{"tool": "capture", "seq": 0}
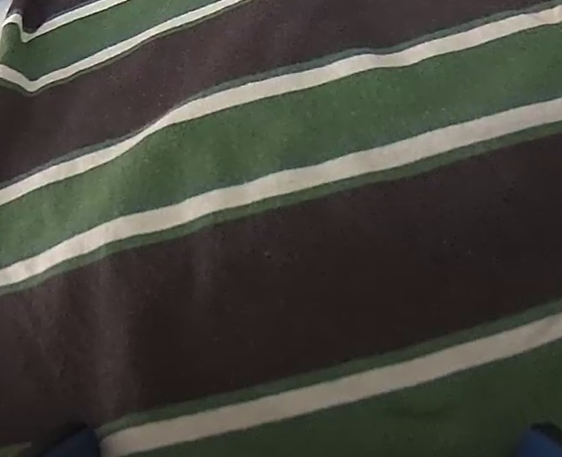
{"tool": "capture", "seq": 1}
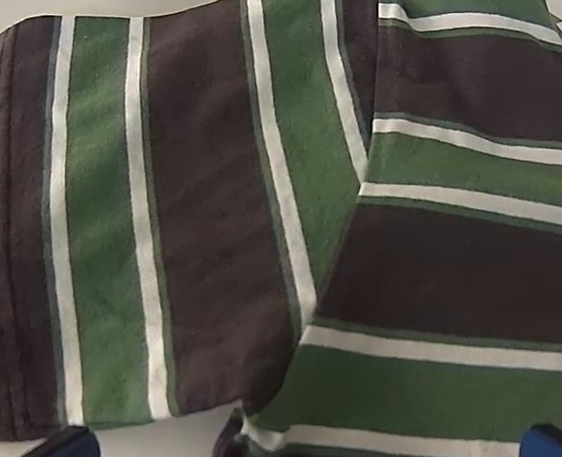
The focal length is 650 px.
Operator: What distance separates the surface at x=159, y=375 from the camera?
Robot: approximately 18.7 centimeters
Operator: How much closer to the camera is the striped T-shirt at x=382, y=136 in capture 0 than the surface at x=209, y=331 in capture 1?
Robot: 2.8 centimeters
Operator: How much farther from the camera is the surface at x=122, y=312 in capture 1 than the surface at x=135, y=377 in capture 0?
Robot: 5.6 centimeters
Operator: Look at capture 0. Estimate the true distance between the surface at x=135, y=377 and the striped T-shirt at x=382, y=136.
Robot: approximately 8.7 centimeters
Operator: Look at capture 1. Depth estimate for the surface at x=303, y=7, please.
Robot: approximately 25.4 centimeters
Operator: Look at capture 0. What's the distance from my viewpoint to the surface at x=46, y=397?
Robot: approximately 15.3 centimeters
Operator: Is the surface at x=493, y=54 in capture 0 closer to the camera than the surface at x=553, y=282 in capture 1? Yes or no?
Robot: yes
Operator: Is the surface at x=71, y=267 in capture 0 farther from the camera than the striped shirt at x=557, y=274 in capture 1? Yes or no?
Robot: no
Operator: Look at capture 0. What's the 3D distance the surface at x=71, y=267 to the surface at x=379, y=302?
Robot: approximately 8.3 centimeters
